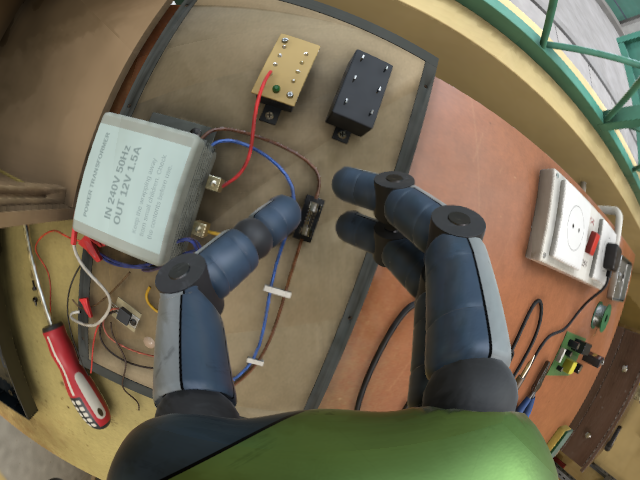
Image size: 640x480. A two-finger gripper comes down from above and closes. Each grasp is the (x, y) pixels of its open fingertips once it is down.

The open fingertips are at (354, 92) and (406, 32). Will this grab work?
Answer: No

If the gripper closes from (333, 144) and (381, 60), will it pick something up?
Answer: Yes

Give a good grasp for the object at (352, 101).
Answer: [[320, 85], [388, 115]]

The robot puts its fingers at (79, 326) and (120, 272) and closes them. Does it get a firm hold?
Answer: Yes

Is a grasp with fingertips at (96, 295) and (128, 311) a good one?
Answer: Yes

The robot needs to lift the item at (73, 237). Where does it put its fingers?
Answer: [[99, 292], [127, 315]]

